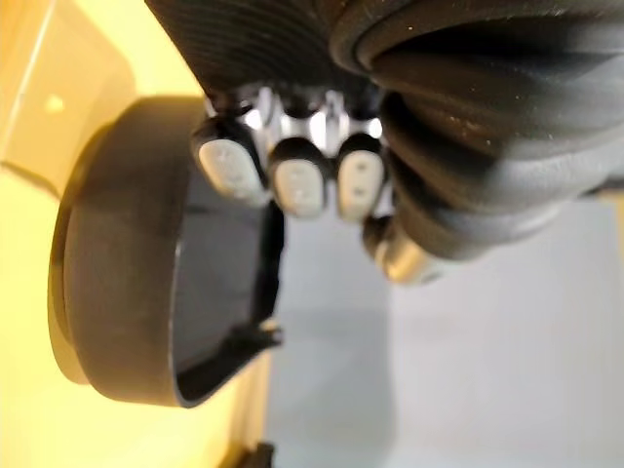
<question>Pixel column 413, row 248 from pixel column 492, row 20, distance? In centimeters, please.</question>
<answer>4.8 centimeters.</answer>
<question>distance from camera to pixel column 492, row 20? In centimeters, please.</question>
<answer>4.3 centimeters.</answer>
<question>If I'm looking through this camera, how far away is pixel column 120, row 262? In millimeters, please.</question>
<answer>96 millimeters.</answer>
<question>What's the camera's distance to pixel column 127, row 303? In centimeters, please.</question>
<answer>9.6 centimeters.</answer>
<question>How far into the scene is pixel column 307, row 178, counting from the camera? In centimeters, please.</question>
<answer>9.0 centimeters.</answer>
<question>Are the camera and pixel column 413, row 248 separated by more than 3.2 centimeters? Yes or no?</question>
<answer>Yes.</answer>
